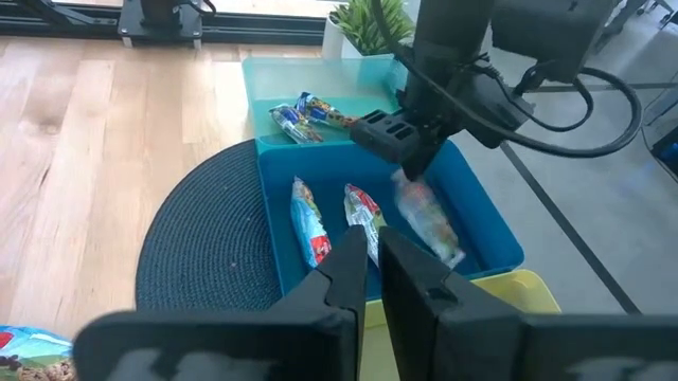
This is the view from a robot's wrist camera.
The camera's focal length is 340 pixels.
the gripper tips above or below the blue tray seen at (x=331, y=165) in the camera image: Below.
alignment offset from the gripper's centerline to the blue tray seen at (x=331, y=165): 21 mm to the left and 71 mm down.
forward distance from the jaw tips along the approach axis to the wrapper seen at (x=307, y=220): 255 mm.
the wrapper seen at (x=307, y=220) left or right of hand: Left.
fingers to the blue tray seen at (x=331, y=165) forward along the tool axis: 325 mm.
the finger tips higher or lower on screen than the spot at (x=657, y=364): Higher.
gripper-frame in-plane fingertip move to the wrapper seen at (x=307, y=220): 46 mm to the left and 115 mm down.
